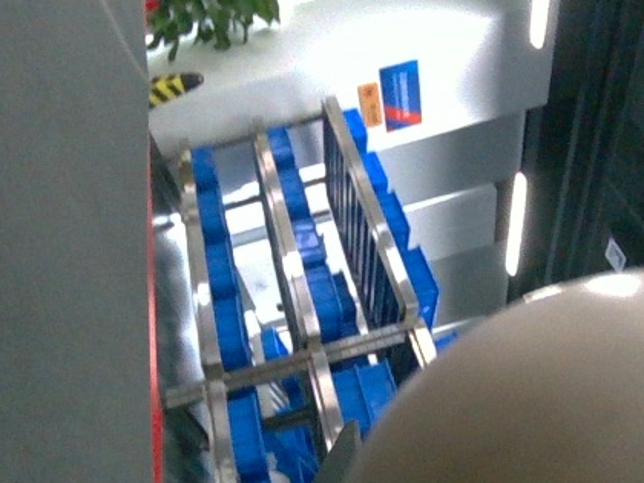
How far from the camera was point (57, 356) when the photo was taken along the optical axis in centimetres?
52.8

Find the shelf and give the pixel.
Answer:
(289,359)

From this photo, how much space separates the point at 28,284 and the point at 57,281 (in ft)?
0.199

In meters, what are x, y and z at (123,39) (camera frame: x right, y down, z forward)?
(-0.347, -0.353, 1.127)

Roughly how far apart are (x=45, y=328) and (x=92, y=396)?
9.1cm

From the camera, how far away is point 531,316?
0.273 ft

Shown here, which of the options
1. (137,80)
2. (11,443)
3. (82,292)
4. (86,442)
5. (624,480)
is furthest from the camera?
(137,80)

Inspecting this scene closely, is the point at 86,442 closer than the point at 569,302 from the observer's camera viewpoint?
No

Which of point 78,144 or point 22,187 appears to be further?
point 78,144

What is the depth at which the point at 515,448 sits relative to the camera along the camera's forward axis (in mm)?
70

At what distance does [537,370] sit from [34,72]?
704 millimetres

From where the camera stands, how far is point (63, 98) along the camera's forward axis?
0.734 metres

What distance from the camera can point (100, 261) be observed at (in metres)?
0.702

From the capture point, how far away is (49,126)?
0.667 metres

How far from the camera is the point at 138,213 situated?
3.019 feet

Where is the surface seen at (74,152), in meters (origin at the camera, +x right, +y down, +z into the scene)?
(-0.279, -0.099, 0.719)

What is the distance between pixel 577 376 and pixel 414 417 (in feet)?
0.071

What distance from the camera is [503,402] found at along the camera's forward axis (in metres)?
0.074
